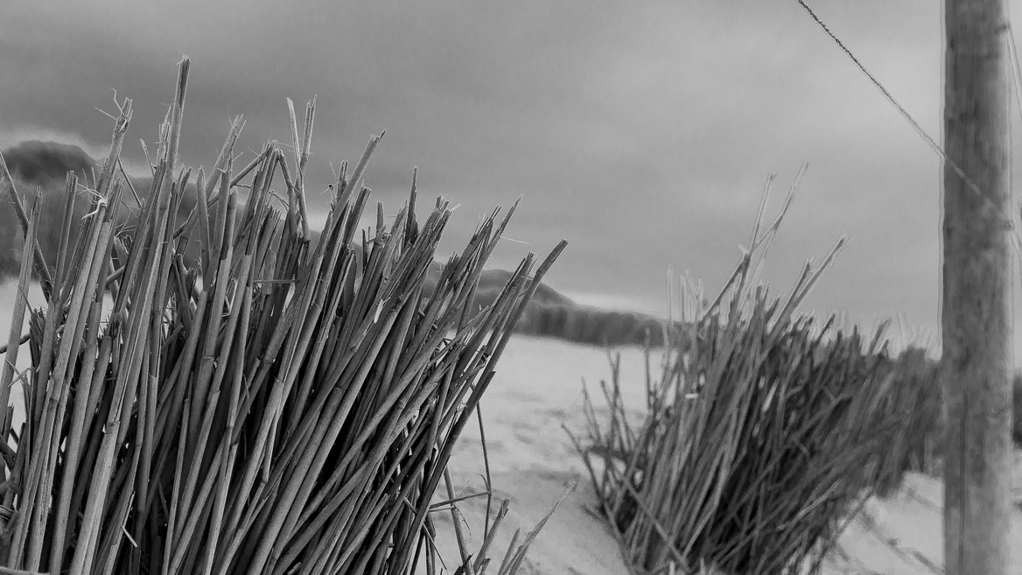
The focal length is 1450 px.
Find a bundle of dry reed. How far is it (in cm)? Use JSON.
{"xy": [747, 442], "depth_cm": 181.1}
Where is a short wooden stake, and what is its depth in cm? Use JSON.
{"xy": [974, 297], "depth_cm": 222.4}
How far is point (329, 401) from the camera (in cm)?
98.2
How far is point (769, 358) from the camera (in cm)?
183.3
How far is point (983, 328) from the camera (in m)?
2.218
